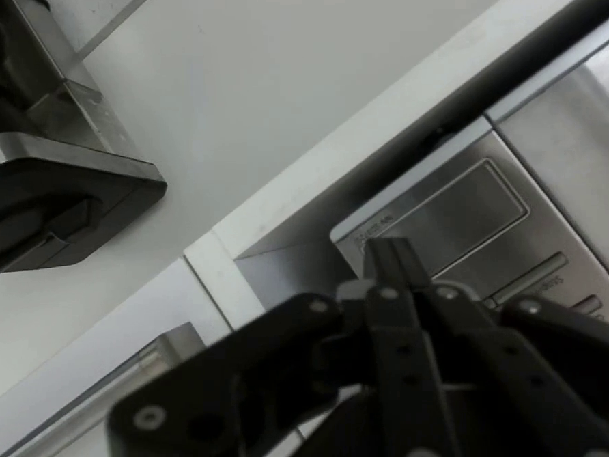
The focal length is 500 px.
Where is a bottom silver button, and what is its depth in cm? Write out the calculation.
Location: (465, 205)
Edges: (430, 197), (465, 254)
Size in pixels = sqrt((465 - 430)**2 + (254 - 197)**2) = 67 px
Actual size ~ 3.0 cm
Distance from the camera = focal length * actual size / size in pixels = 500 * 3.0 / 67 = 22.4 cm
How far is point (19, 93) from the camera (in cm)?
58.0
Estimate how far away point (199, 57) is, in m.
0.637
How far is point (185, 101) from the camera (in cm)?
64.2
